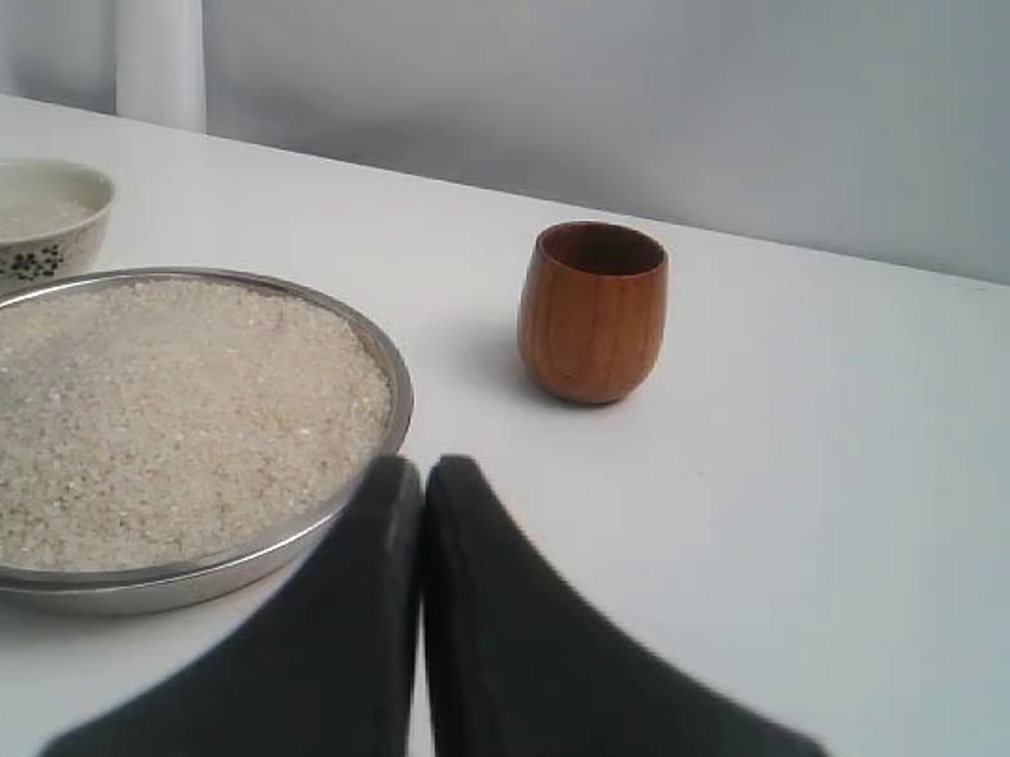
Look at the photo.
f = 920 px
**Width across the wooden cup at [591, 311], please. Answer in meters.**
Something like 0.068 meters.

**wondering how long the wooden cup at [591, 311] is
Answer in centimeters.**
That's around 9.7 centimeters.

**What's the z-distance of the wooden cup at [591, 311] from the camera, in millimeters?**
Around 436 millimeters.

